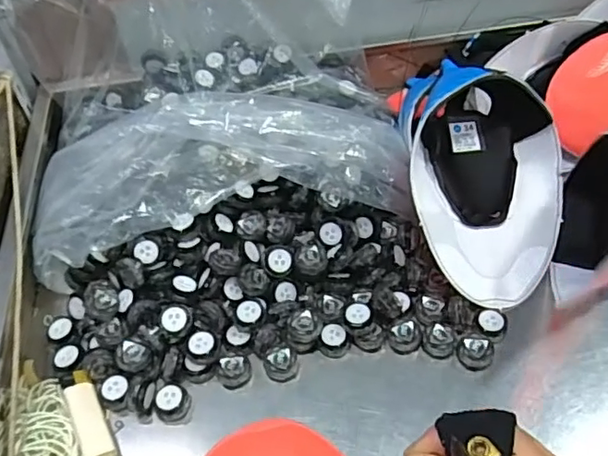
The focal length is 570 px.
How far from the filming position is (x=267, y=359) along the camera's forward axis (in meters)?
0.455

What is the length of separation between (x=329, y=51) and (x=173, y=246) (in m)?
0.277

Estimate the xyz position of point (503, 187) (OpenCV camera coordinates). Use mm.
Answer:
(180, -36, 513)

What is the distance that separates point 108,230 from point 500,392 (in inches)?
13.51

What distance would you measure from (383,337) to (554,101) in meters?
0.296

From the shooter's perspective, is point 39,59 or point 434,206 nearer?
point 434,206

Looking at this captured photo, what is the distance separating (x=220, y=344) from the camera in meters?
0.466

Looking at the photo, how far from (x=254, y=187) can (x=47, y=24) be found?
280 millimetres

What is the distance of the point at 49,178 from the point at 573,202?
1.528ft

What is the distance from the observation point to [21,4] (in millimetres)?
547

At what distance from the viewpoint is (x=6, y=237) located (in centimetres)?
47.8

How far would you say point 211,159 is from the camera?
518 millimetres

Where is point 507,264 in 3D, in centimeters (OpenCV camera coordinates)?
(17.8, 3.2, 49.4)

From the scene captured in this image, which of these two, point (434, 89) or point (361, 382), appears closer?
point (361, 382)

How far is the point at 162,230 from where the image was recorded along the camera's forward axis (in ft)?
1.635

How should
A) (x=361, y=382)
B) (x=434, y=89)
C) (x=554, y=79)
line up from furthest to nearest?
(x=554, y=79), (x=434, y=89), (x=361, y=382)

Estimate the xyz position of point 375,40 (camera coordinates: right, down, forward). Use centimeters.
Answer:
(8.1, -21.3, 64.2)

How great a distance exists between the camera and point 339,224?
0.502 m

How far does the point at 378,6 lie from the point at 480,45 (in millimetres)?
121

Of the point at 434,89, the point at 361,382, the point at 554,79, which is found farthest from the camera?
the point at 554,79

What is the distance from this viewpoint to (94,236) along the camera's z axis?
47.4 centimetres

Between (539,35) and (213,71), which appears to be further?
(213,71)

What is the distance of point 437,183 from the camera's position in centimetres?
50.1
